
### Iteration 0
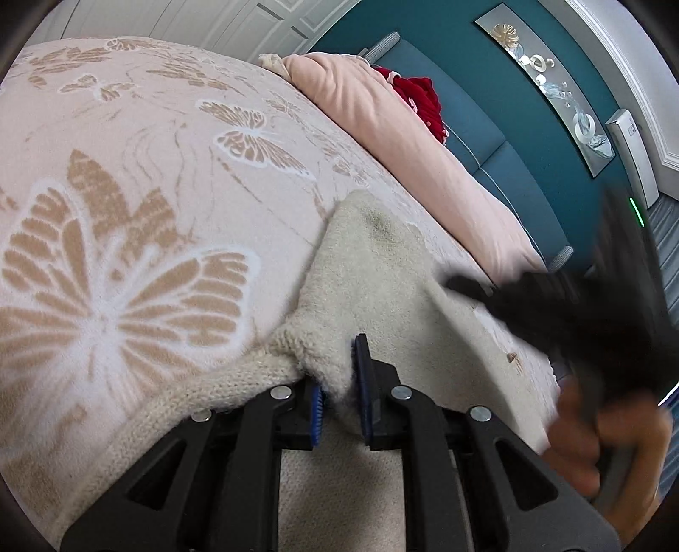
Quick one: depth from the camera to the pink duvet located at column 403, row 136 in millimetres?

The pink duvet located at column 403, row 136 sits about 578 mm away.

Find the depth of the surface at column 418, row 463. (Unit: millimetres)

The surface at column 418, row 463 sits about 47 mm away.


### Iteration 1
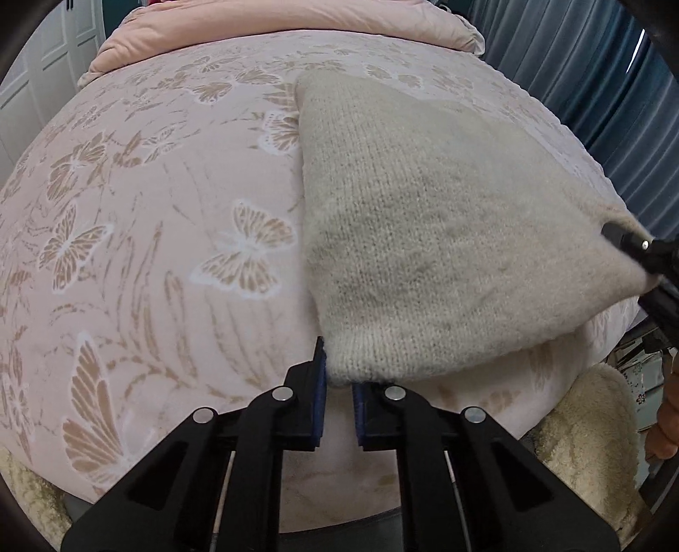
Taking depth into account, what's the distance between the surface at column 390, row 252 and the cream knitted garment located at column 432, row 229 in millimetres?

Close to 21 mm.

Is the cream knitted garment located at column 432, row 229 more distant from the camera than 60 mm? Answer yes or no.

yes


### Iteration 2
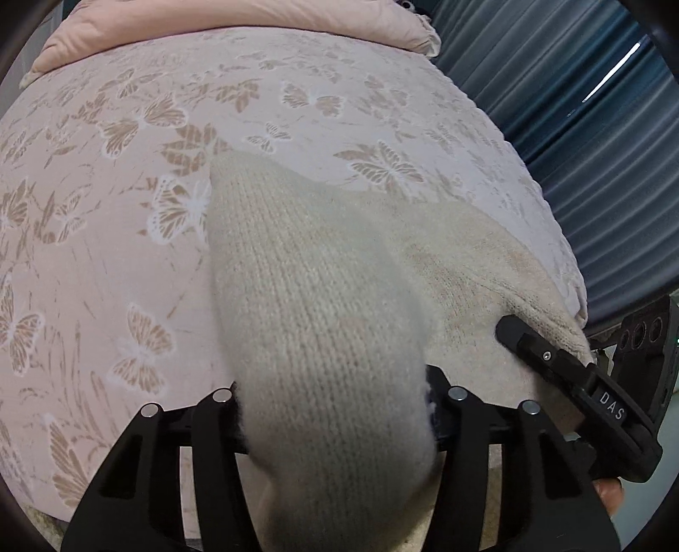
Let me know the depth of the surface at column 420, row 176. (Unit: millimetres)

Roughly 393 mm from the viewpoint.

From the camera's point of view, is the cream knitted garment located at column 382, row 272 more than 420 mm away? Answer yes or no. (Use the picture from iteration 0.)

no

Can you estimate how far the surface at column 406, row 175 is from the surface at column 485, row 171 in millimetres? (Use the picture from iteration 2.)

The distance is about 303 mm.

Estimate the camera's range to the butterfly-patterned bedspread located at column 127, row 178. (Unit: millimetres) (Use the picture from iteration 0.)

Approximately 86 mm.

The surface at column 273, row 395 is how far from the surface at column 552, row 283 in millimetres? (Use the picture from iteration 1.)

Approximately 139 mm.

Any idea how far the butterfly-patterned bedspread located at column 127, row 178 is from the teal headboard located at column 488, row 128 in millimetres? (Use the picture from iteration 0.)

They're about 1760 mm apart.

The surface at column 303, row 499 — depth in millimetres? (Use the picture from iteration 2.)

I'd say 58 mm.

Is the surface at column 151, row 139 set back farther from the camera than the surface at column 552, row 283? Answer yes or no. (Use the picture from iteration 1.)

yes

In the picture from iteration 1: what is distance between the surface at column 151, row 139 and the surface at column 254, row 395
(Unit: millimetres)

It's about 298 mm.

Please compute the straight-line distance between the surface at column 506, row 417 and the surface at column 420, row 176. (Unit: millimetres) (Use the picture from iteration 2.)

396 mm

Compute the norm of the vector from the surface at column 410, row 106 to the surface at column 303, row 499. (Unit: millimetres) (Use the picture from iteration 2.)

706 mm

